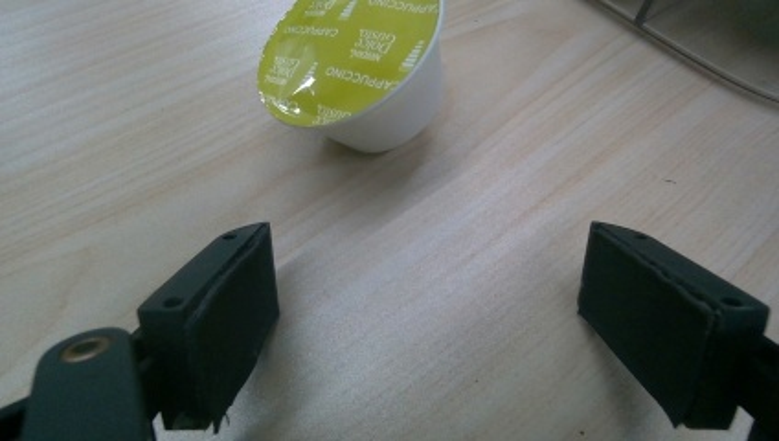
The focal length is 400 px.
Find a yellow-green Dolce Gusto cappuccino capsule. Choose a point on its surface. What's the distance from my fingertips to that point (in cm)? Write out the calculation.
Where the fingertips would meet: pixel (423, 247), depth ≈ 11.4 cm
Yellow-green Dolce Gusto cappuccino capsule: pixel (349, 78), depth ≈ 10.3 cm
Forward = object depth - fingertip depth = 10.3 - 11.4 = -1.1 cm
Right of the fingertips ≈ -2.0 cm
Down from the fingertips ≈ -4.4 cm
Distance = √(forward² + right² + down²) = √((-1.1)² + (-2.0)² + (-4.4)²) = 5.0 cm
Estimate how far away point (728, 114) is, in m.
0.136
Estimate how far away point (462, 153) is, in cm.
12.8
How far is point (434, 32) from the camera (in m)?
0.100
